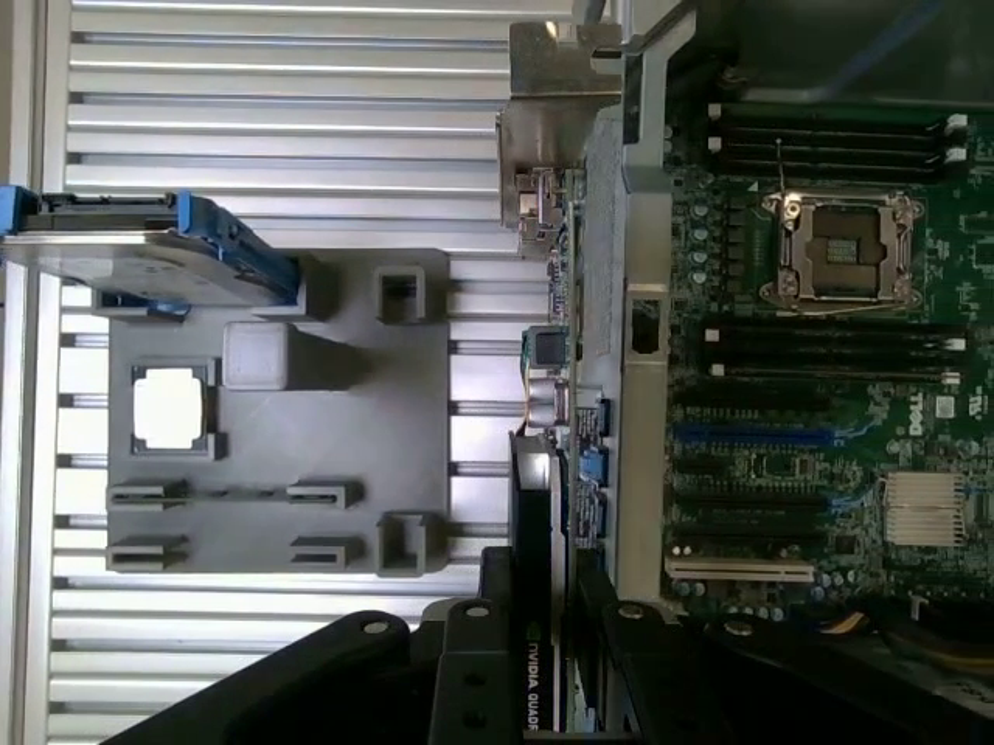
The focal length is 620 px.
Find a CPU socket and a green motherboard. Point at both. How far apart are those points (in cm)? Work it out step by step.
CPU socket: at (844, 244), depth: about 37.4 cm
Green motherboard: at (830, 435), depth: about 37.3 cm
Difference in the image plane: about 11.8 cm
Depth difference = 37.4 - 37.3 = 0.1 cm
Straight-line distance = sqrt(difference in the image plane^2 + depth difference^2) = sqrt(11.8^2 + 0.1^2) = 11.8 cm
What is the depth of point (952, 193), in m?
0.377
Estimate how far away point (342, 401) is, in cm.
38.5
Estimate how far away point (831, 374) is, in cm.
37.3
